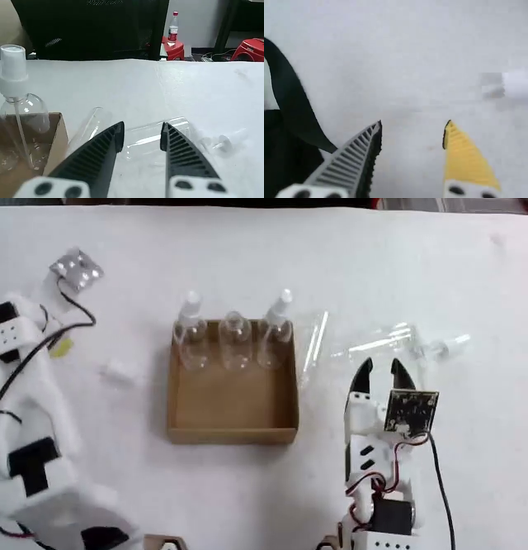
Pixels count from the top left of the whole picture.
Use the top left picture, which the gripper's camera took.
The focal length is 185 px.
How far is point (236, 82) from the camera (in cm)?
38.9
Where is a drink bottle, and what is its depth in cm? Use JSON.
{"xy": [173, 27], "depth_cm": 116.9}
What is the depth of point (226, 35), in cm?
167.0
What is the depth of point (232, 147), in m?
0.26
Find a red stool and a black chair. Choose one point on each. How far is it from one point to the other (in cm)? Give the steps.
Red stool: at (177, 44), depth ≈ 127.2 cm
Black chair: at (90, 24), depth ≈ 52.3 cm
Gap in the image plane ≈ 44.1 cm
Depth gap = 127.2 − 52.3 = 74.9 cm
Distance = √(gap in the image plane² + depth gap²) = √(44.1² + 74.9²) = 86.9 cm
